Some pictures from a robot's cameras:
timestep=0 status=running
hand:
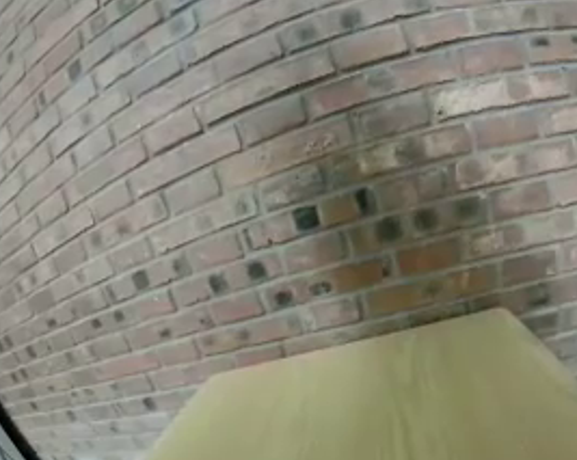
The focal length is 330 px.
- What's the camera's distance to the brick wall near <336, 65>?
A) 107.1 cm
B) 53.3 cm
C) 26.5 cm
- B
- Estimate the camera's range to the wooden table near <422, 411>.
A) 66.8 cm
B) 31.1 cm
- B
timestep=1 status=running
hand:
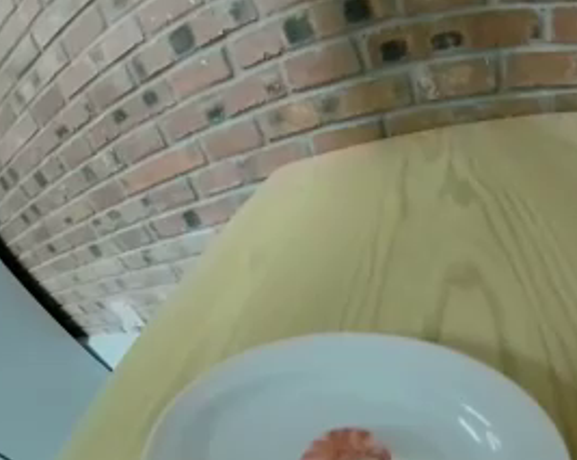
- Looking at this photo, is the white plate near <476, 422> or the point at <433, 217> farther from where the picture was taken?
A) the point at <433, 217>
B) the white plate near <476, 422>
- A
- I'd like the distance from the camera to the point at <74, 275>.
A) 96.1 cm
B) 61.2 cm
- A
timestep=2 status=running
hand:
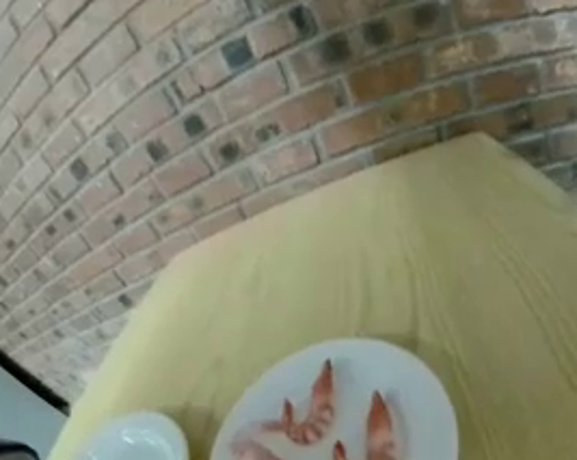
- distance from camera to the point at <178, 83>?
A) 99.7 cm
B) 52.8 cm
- B
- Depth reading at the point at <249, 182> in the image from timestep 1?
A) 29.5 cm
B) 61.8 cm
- B
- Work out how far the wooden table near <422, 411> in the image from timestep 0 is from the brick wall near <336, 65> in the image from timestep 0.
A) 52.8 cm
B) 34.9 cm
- A
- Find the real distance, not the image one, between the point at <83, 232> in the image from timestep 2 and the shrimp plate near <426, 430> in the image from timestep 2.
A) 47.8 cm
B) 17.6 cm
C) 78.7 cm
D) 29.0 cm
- C
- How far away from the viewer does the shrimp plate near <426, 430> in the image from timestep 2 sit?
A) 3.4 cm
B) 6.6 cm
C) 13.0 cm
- C
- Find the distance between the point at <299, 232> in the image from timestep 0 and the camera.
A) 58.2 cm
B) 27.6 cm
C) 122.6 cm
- A
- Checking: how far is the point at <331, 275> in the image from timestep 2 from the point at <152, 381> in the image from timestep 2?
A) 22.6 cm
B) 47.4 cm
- A
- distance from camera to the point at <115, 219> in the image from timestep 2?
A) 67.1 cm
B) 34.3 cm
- A
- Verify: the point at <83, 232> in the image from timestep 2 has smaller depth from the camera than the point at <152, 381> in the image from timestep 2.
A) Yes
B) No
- B
